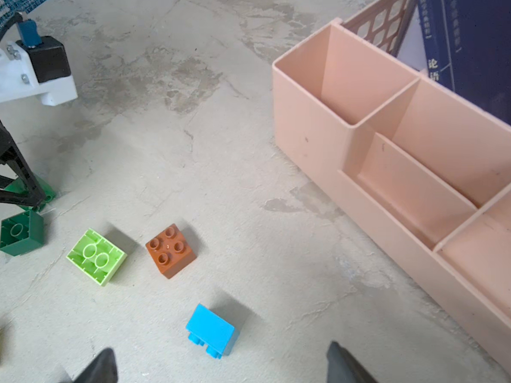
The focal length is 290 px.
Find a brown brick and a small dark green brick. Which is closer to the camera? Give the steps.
Brown brick: at (170, 250), depth ≈ 25.2 cm
Small dark green brick: at (21, 233), depth ≈ 28.4 cm
Comparison: 25.2 < 28.4
Closer to the camera: brown brick
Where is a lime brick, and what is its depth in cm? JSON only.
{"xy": [96, 255], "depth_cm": 25.9}
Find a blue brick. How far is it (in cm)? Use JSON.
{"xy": [210, 331], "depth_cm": 20.5}
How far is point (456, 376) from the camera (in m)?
0.198
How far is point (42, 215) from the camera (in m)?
0.316
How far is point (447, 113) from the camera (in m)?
0.191
